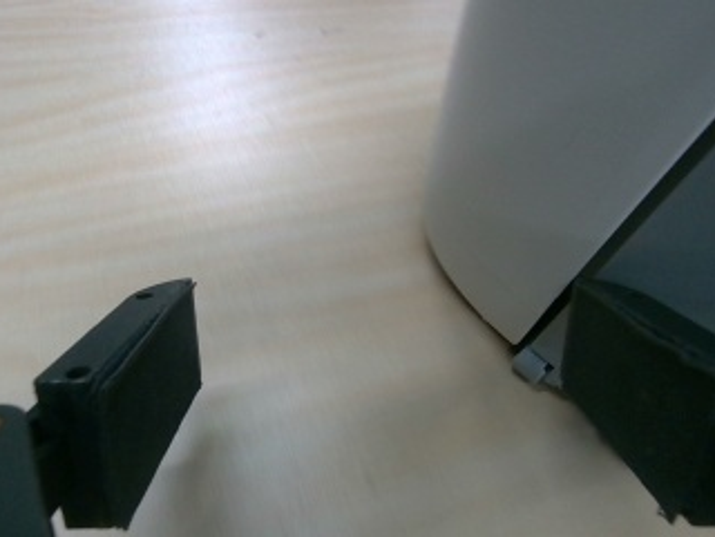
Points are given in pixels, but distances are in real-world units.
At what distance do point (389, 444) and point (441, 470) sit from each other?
1.4cm

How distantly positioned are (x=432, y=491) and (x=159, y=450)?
0.07m

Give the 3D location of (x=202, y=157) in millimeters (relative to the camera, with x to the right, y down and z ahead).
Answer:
(-53, -38, 165)

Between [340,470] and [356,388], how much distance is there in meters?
0.02

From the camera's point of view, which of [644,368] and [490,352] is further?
[490,352]

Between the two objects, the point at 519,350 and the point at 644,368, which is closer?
the point at 644,368

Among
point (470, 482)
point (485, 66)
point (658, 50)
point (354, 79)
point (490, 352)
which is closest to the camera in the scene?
point (658, 50)

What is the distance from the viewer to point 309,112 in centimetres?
18.5

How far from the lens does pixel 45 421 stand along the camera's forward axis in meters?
0.06

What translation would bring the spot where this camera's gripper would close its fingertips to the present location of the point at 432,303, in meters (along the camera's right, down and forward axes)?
(0.016, 0.003, 0.030)

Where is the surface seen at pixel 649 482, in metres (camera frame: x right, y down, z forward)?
(0.045, 0.033, 0.075)

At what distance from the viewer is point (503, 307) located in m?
0.11

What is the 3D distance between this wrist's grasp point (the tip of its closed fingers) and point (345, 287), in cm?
3.1

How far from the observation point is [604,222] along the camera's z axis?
3.24 inches

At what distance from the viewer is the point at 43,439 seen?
63 mm

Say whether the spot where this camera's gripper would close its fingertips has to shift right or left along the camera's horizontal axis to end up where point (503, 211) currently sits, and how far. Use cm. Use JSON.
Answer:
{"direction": "right", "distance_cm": 2.2}

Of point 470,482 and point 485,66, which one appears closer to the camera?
point 485,66

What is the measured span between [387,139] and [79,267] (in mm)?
112

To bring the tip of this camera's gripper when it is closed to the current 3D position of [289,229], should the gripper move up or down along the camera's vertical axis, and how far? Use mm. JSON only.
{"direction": "up", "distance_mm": 20}

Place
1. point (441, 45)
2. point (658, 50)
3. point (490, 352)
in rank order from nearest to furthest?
point (658, 50) → point (490, 352) → point (441, 45)

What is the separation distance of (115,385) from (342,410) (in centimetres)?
6.7

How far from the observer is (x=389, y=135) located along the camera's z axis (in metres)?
0.18

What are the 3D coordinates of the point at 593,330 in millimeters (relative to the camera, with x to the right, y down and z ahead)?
(42, 11, 87)

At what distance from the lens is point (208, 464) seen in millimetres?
111

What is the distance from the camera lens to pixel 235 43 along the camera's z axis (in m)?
0.20

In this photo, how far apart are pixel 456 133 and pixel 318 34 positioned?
146mm

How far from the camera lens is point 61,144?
161 millimetres
